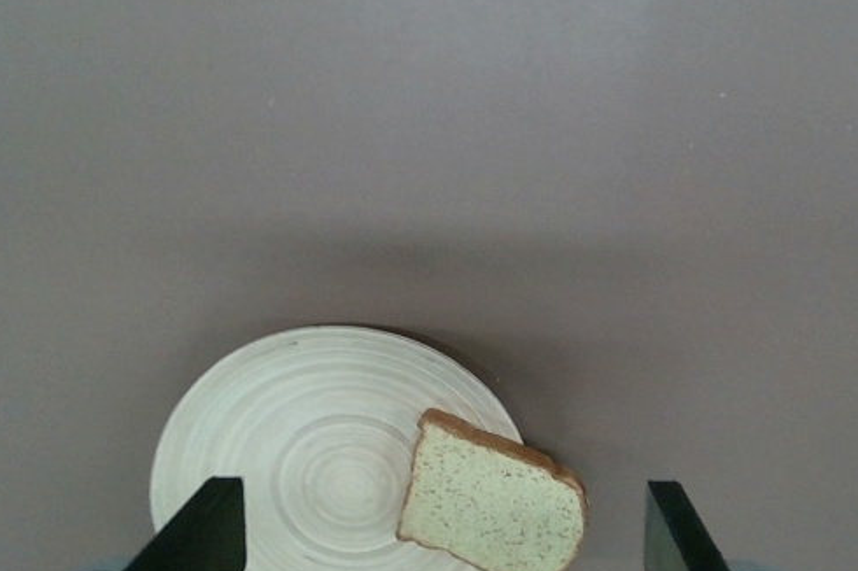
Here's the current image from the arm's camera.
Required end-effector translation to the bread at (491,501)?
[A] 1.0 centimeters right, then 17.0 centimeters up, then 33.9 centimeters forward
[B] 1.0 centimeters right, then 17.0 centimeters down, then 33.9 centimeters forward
[B] 1.0 centimeters right, then 17.0 centimeters down, then 33.9 centimeters forward

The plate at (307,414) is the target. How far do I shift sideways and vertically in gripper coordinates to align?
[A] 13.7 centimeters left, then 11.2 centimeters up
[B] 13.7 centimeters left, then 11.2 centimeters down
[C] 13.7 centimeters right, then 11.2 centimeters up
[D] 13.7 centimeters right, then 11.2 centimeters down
[B] 13.7 centimeters left, then 11.2 centimeters down

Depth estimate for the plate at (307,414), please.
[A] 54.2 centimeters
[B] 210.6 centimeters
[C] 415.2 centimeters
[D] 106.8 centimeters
[A] 54.2 centimeters

